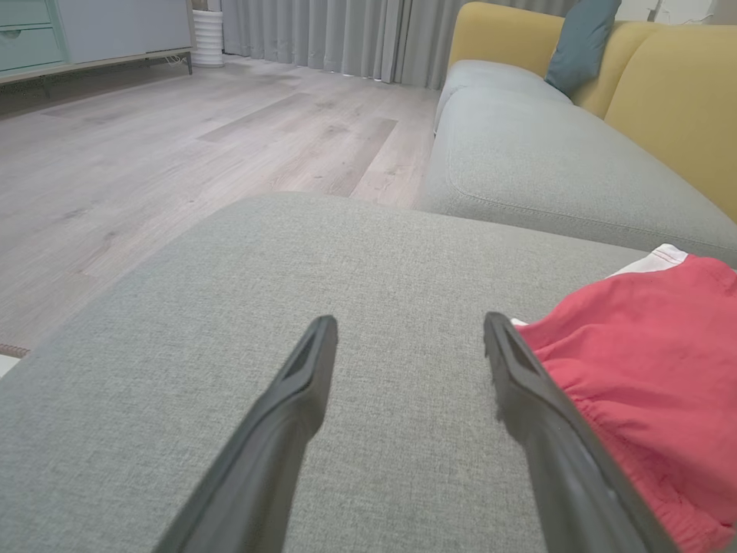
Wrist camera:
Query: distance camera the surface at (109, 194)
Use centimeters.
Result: 117.7
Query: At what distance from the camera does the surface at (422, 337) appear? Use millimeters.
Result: 246
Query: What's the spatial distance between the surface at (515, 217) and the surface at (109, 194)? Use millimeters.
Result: 1170
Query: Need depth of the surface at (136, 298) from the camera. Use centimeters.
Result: 28.4
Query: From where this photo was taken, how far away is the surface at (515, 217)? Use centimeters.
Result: 56.4
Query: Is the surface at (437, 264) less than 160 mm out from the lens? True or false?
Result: false
